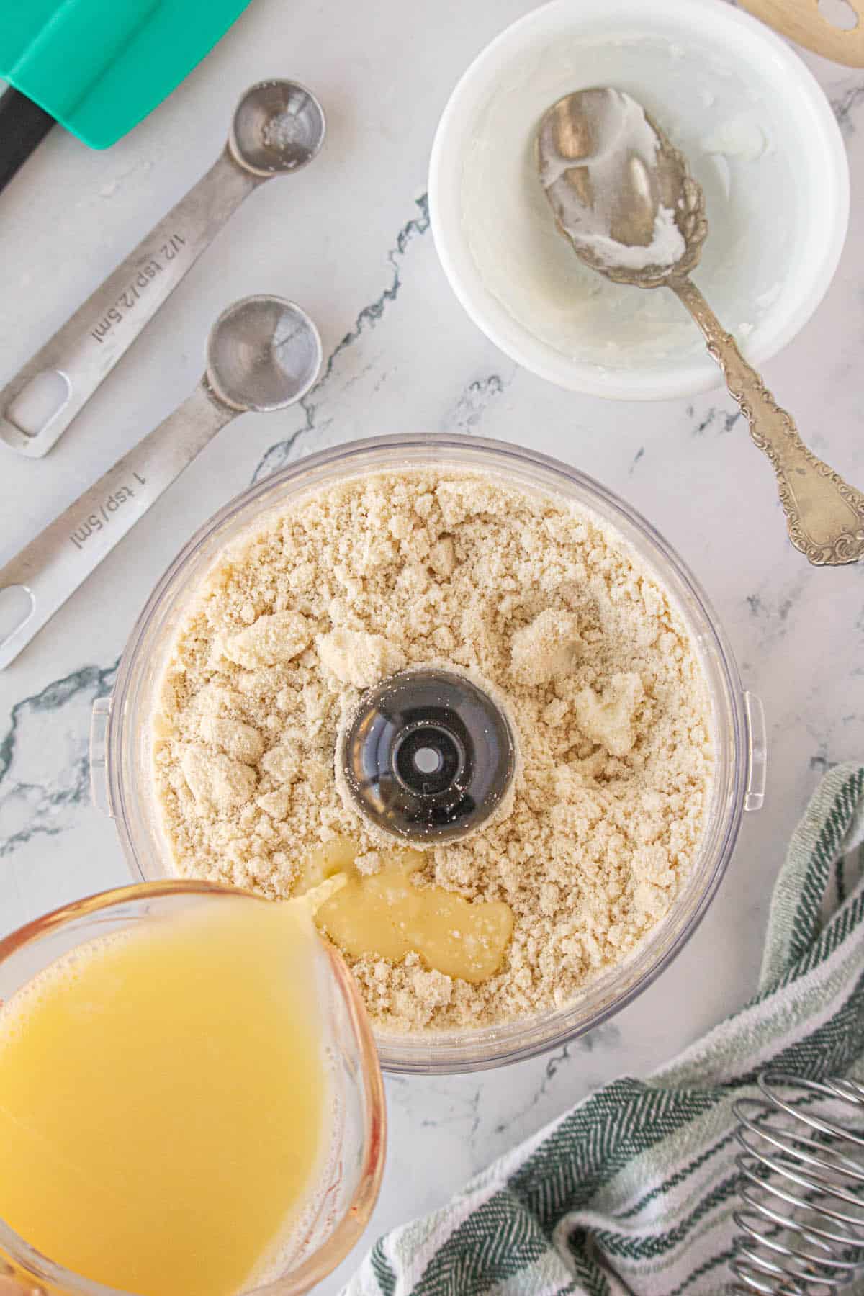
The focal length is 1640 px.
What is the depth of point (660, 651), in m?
0.419
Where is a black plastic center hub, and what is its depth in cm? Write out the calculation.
Position in the image: (428, 756)
Edge pixels: (361, 704), (496, 808)
Size in pixels = √((496 − 361)² + (808 − 704)²) = 170 px
Real size ≈ 4.2 cm
Distance from the camera = focal length × real size / size in pixels = 1640 × 4.2 / 170 = 40.5 cm
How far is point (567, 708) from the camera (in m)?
0.416
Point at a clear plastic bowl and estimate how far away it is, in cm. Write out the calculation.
Position in the image: (521, 472)
Edge pixels: (158, 586), (728, 861)
Size in pixels = √((728 − 158)² + (861 − 586)²) = 633 px
Real size ≈ 16.5 cm
Distance from the camera = focal length × real size / size in pixels = 1640 × 16.5 / 633 = 42.7 cm
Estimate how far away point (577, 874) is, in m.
0.410
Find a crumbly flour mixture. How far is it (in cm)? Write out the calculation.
Position in the image: (491, 628)
Edge pixels: (199, 592), (693, 849)
Size in pixels = √((693 − 199)² + (849 − 592)²) = 557 px
Real size ≈ 14.0 cm
Distance from the camera = focal length × real size / size in pixels = 1640 × 14.0 / 557 = 41.2 cm
